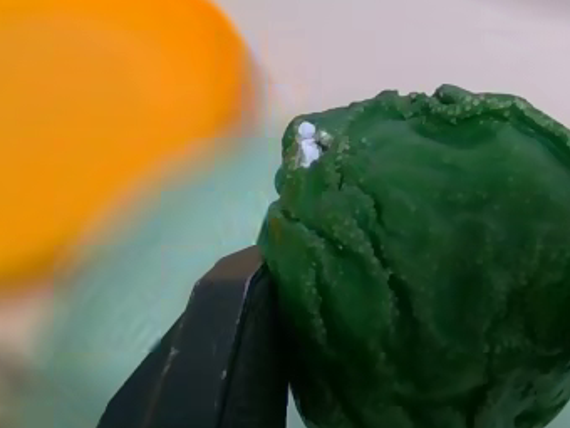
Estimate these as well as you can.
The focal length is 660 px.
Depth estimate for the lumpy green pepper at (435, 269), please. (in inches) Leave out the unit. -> 2.9
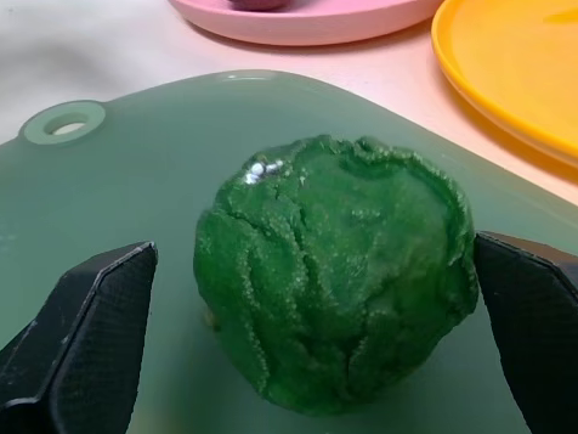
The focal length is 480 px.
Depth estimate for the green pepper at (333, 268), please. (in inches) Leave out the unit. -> 3.3
